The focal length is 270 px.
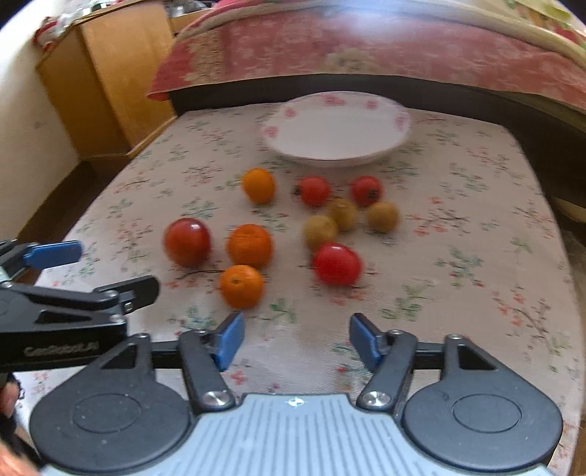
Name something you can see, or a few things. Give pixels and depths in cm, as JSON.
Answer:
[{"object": "large red tomato", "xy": [188, 242], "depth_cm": 20.2}]

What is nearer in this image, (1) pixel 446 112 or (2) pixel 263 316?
(2) pixel 263 316

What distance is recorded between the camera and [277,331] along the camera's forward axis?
0.600 ft

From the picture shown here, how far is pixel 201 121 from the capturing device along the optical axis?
0.42m

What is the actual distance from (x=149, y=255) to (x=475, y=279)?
291mm

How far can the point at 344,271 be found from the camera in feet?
0.60

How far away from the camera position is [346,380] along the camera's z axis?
0.15 meters

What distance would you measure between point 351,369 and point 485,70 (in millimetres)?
414

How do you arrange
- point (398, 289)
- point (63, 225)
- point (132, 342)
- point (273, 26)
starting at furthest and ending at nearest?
point (63, 225)
point (273, 26)
point (398, 289)
point (132, 342)

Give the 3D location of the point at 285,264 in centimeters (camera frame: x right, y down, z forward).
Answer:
(-0.8, 0.8, 21.5)

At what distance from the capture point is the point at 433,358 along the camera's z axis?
0.256 feet

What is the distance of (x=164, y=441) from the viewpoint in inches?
1.54

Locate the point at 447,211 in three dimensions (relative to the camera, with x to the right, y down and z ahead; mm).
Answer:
(139, -39, 220)

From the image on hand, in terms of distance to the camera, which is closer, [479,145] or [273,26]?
[479,145]

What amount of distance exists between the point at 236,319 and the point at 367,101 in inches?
13.33

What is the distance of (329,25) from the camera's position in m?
0.30

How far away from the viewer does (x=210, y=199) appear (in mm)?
281
